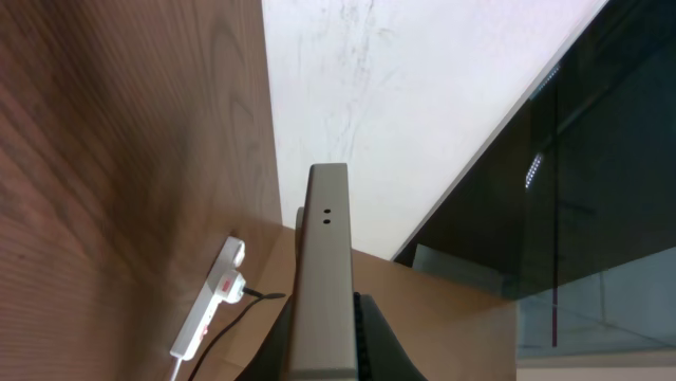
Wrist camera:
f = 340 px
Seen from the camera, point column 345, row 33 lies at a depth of 17.1 inches.
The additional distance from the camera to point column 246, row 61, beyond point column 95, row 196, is 7.2 inches.
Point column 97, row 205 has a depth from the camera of 11.0 inches.
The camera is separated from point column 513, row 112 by 18.8 inches.
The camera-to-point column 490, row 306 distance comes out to 39.6 inches.
